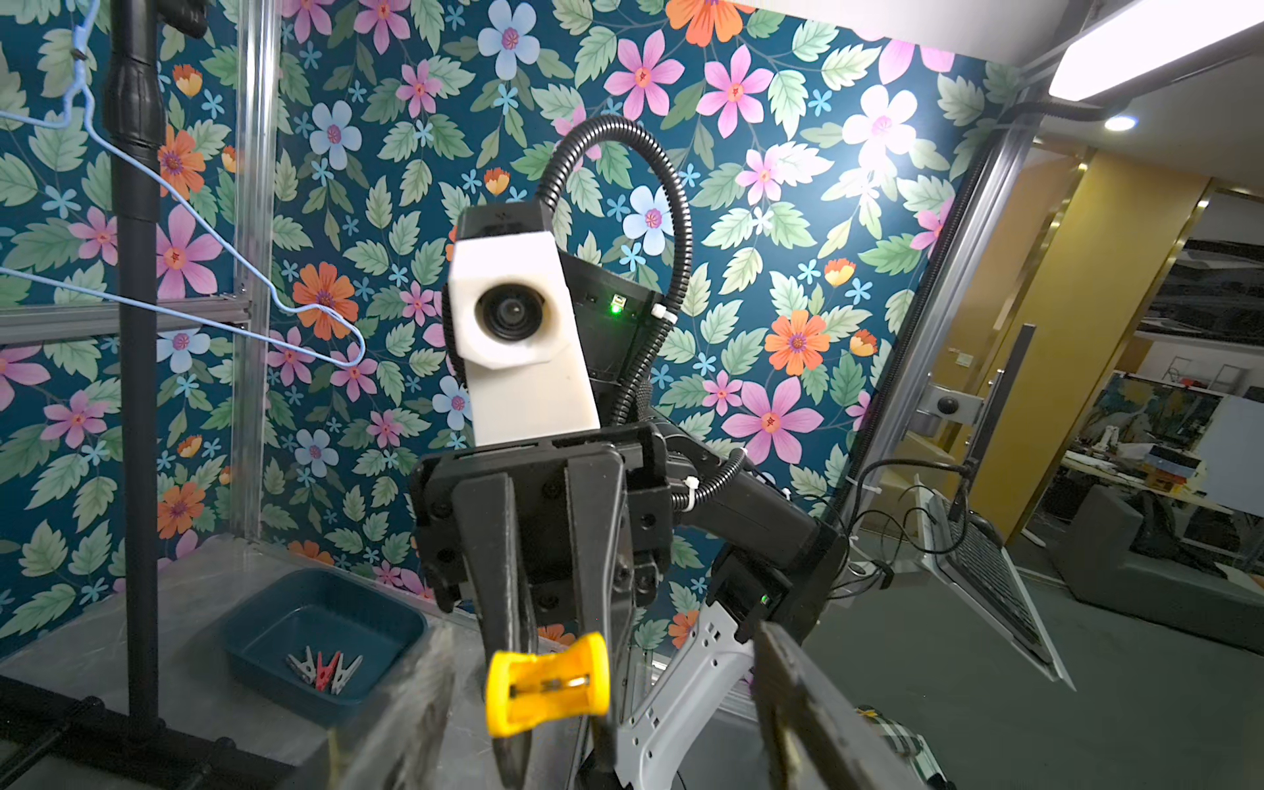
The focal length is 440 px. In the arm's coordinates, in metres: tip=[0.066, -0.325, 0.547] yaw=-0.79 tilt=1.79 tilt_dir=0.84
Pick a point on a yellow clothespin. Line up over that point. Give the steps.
Yellow clothespin: pixel (520, 681)
Where the gripper would land: (604, 670)
Error right in the picture ≈ -0.017 m
Error up in the picture ≈ 0.000 m
Picture right, in the arm's axes = (cos(yaw), sin(yaw)) = (cos(-0.79), sin(-0.79)) = (0.704, -0.710)
Picture up, in the arm's axes = (-sin(yaw), cos(yaw)) = (0.710, 0.704)
Move = error right × picture right + error up × picture up = -0.017 × (0.704, -0.710) + 0.000 × (0.710, 0.704) = (-0.012, 0.012) m
Target = tip + move = (0.066, -0.325) + (-0.012, 0.012) = (0.054, -0.313) m
Length of the move = √((-0.012)² + 0.012²) = 0.017 m
Lined up to begin with (within 0.02 m)? 0.017 < 0.02, so yes
